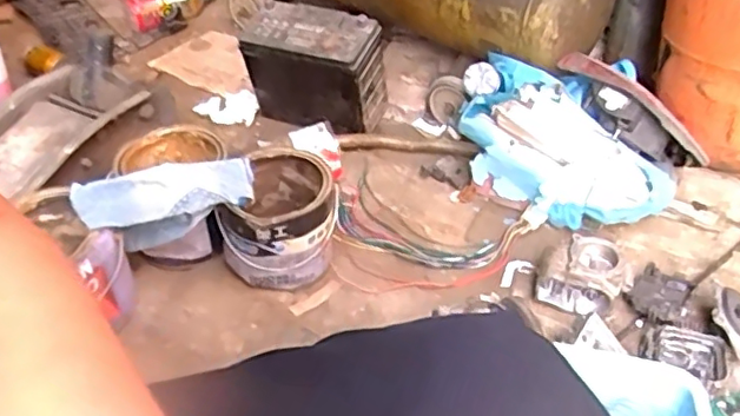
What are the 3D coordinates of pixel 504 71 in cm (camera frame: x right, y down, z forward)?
(24.6, -24.8, 118.6)

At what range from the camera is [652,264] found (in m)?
1.010

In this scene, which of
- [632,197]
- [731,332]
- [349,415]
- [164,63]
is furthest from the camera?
[164,63]

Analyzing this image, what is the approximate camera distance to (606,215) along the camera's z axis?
1.031 meters

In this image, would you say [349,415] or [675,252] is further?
[675,252]

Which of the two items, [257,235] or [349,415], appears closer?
[349,415]

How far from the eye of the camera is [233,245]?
951 millimetres

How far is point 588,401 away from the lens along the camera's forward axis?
33.0 cm

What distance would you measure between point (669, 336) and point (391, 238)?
0.432 m

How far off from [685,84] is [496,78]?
12.38 inches

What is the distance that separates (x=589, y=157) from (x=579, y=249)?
6.32 inches

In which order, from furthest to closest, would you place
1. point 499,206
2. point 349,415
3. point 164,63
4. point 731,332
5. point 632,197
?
point 164,63, point 499,206, point 632,197, point 731,332, point 349,415

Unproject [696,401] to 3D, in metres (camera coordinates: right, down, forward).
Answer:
(0.326, 0.192, 0.660)

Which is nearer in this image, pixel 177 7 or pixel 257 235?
pixel 257 235

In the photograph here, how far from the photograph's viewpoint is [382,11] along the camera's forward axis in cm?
136.0

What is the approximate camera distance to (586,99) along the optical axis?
1119 mm

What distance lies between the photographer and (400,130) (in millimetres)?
1304

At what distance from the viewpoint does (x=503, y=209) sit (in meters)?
1.124

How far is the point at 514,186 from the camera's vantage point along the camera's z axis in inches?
42.57

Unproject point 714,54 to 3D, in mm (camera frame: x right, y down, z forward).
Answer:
(539, -239, 1003)

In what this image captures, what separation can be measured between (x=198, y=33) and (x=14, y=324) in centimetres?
142.6

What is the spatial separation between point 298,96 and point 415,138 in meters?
0.237

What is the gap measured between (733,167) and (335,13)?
745mm
